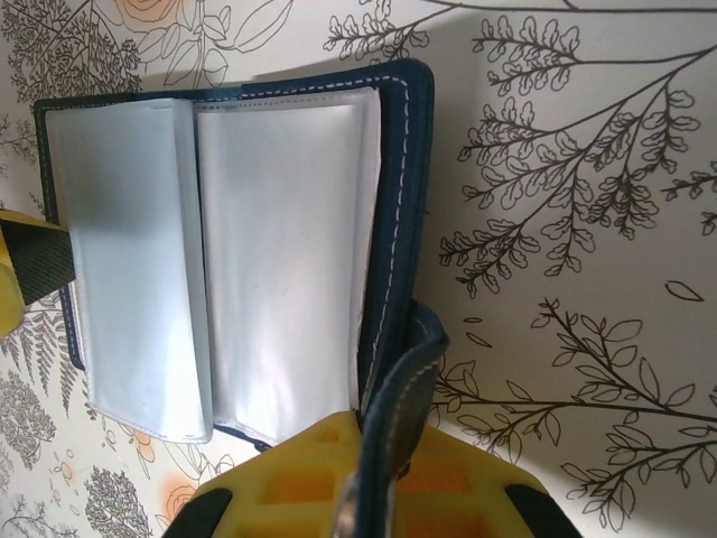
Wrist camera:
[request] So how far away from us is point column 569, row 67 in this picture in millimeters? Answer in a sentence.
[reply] I'd say 76 millimetres.
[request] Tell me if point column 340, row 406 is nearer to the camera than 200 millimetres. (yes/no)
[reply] yes
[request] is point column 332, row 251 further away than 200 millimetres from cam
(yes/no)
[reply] no
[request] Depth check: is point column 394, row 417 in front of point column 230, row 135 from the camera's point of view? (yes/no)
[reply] yes
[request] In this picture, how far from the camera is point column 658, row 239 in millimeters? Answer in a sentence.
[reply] The depth is 74 millimetres.
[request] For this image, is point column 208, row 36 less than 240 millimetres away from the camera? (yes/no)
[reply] yes
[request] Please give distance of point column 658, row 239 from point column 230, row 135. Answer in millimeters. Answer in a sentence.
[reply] The distance is about 91 millimetres.
